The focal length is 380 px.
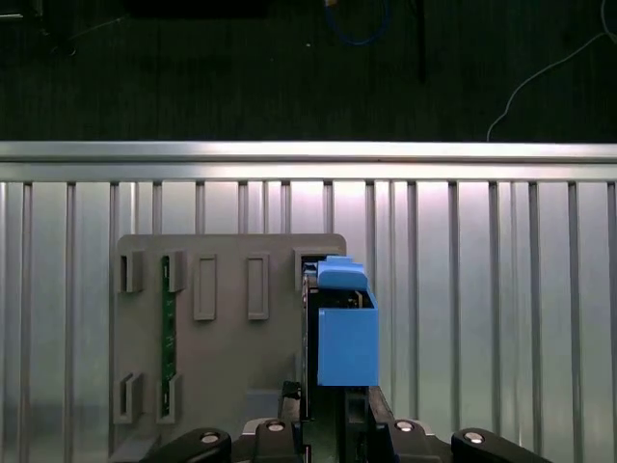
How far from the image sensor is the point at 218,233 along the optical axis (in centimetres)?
35.1

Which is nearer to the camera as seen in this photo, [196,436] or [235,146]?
[196,436]

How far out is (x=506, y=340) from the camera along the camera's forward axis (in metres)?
0.362

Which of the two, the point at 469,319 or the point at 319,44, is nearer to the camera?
the point at 469,319

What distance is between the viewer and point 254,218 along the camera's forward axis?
35.3 centimetres

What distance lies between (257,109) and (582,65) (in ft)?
3.472

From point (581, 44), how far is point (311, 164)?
1355 mm

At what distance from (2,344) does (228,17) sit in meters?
1.135

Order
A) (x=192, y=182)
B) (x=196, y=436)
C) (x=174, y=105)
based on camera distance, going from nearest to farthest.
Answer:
(x=196, y=436) → (x=192, y=182) → (x=174, y=105)

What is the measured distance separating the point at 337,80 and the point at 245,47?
30.3cm

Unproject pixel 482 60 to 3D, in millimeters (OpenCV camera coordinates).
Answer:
(554, -562, 1206)

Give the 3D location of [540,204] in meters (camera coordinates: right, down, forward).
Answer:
(0.224, -0.030, 0.365)

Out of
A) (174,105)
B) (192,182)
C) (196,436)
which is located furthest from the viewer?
(174,105)

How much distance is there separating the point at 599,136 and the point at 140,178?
142.2 centimetres

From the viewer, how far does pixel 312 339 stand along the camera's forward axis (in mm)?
127

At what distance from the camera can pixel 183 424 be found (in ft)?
1.113

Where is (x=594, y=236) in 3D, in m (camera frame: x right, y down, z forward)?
(0.278, 0.001, 0.367)

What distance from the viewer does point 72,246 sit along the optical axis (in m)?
0.346

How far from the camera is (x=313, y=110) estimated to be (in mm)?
1175

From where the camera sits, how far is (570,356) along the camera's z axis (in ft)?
1.195

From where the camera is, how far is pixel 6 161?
1.145 feet

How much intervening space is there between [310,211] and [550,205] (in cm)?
23.3

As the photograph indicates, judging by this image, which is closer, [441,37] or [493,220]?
[493,220]
